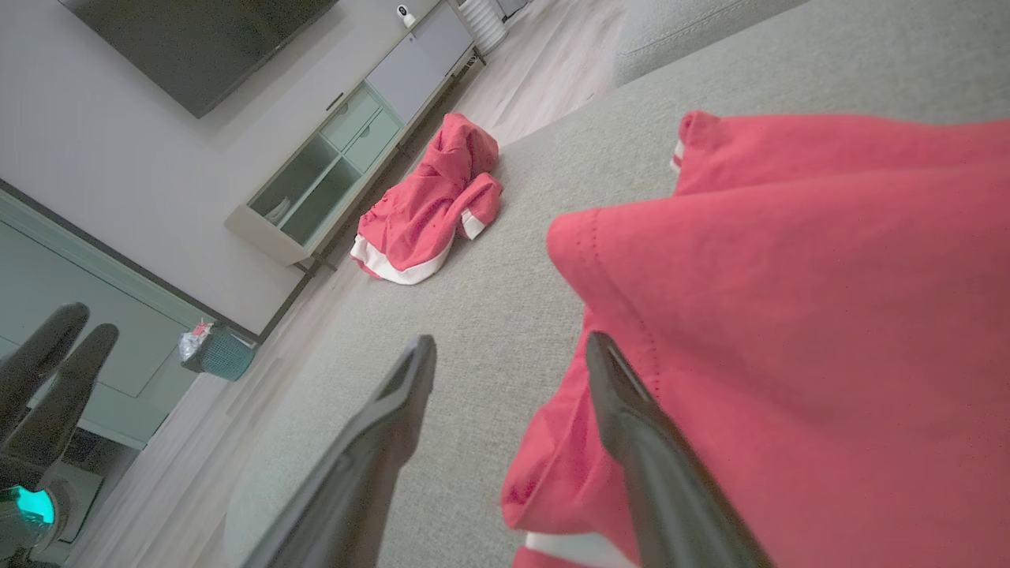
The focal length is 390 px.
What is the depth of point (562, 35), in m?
1.994
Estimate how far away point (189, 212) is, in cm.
180.6
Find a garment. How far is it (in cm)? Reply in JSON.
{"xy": [443, 202], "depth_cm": 31.6}
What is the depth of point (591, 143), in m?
0.267
